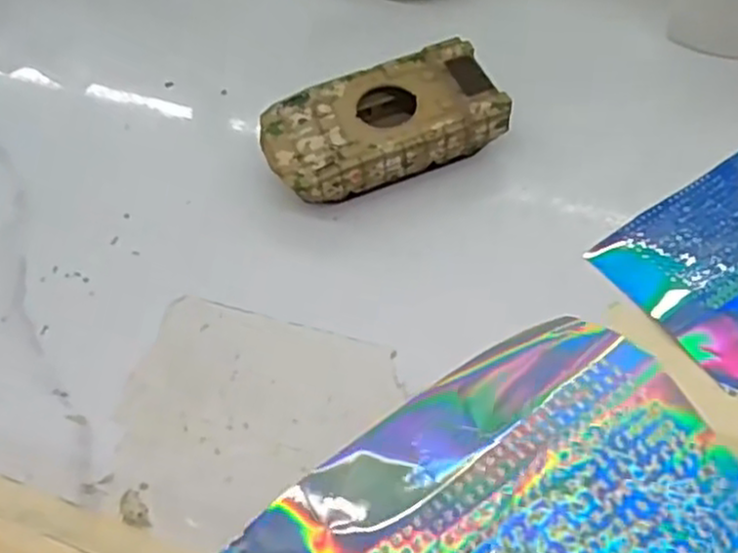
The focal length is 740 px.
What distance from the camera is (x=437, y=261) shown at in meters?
0.287

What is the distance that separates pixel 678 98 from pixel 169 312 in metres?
0.239

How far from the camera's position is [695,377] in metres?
0.250

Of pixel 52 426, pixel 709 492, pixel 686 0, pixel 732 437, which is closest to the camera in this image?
pixel 709 492

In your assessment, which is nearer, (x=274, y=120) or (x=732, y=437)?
(x=732, y=437)

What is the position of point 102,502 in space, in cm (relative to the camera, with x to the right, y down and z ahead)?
(-8.9, 7.6, 24.9)

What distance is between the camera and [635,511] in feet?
0.498

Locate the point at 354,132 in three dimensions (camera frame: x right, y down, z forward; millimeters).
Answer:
(-5, -58, 297)

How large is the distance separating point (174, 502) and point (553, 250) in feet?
0.547

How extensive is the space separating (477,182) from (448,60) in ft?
0.177

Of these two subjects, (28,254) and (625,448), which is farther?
(28,254)

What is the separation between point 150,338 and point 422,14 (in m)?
0.212

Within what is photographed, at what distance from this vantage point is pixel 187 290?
0.956ft

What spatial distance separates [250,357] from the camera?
27.1cm

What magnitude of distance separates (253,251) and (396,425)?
14.0cm

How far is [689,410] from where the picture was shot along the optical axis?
0.161 metres

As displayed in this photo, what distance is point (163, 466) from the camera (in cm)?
25.2

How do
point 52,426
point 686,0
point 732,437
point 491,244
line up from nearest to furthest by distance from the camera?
point 732,437 → point 52,426 → point 491,244 → point 686,0

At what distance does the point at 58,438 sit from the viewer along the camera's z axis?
261mm

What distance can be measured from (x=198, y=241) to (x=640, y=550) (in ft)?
0.701

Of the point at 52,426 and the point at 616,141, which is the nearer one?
the point at 52,426

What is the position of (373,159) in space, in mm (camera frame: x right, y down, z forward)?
(2, -46, 291)

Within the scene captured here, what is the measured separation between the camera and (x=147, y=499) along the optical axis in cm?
24.7
